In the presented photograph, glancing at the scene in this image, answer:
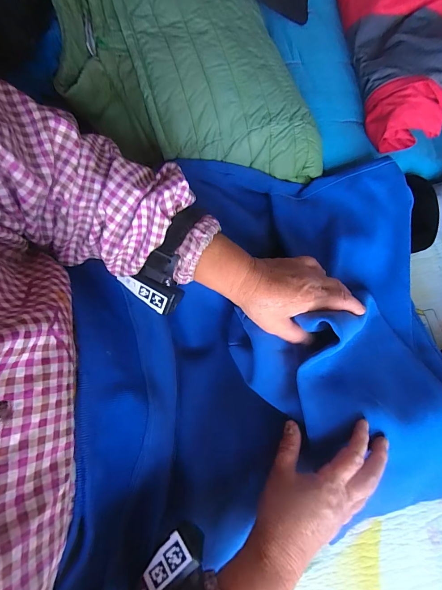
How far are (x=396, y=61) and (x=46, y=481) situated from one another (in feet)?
2.160

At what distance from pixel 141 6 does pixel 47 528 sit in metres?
0.559

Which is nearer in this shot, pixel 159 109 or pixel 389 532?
pixel 159 109

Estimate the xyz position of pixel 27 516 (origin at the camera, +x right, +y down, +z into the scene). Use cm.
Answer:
(-10.0, 11.6, 19.1)

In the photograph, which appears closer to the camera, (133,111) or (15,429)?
(15,429)

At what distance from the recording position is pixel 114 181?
0.881 ft

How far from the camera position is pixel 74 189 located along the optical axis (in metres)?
0.275

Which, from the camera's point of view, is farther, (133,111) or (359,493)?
(133,111)

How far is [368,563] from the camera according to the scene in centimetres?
42.8

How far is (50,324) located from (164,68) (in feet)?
1.176

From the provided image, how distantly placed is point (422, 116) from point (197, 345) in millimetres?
471

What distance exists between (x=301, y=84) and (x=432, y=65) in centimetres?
20.8

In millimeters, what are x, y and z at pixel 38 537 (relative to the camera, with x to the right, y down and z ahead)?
(-96, 129, 194)

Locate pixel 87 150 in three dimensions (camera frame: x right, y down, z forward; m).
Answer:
(-0.114, -0.129, 0.278)

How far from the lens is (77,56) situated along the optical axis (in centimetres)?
37.3

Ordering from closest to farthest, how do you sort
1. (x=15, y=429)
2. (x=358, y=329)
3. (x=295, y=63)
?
(x=15, y=429) < (x=358, y=329) < (x=295, y=63)

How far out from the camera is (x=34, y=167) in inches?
9.69

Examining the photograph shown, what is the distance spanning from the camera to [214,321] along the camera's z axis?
397mm

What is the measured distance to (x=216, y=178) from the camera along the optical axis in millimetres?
412

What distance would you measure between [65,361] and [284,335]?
0.199m

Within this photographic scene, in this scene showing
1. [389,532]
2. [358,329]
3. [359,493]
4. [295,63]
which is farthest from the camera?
[295,63]

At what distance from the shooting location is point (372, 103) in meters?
0.443

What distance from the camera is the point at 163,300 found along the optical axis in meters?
0.338
